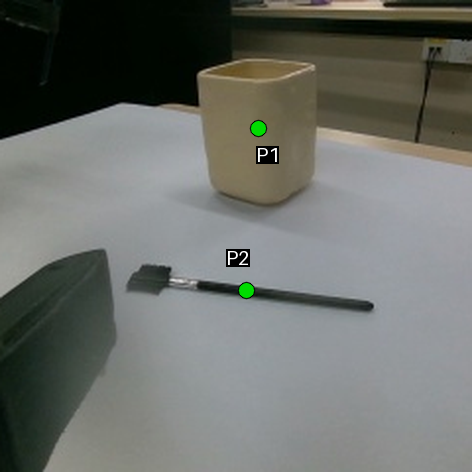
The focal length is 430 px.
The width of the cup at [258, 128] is 3.9 inches.
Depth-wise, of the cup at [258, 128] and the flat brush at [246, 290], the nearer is the flat brush.
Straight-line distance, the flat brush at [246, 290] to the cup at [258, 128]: 5.3 inches.
